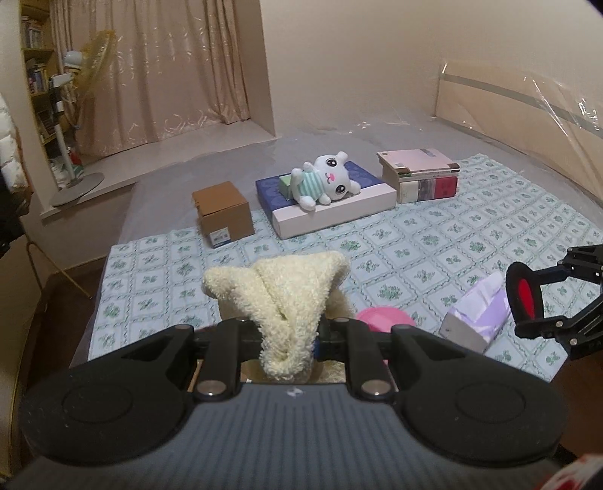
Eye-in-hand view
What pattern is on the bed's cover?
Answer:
Green floral motifs in a grid
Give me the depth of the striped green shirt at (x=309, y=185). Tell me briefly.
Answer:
That's 71.1 cm.
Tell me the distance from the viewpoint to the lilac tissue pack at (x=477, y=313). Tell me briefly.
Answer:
Looks like 39.4 cm.
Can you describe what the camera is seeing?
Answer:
A black gripper holds a fluffy cream cloth over a bed with a patterned cover. On the bed are a brown cardboard box, a white plush toy resting on a flat box, a stack of boxes or books, and a purple and white pack. Behind it are a curtained window and a shelf of books, and another black robot arm reaches in from the right.
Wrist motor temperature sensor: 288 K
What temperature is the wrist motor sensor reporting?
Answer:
288 K
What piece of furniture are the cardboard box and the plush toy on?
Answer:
A bed
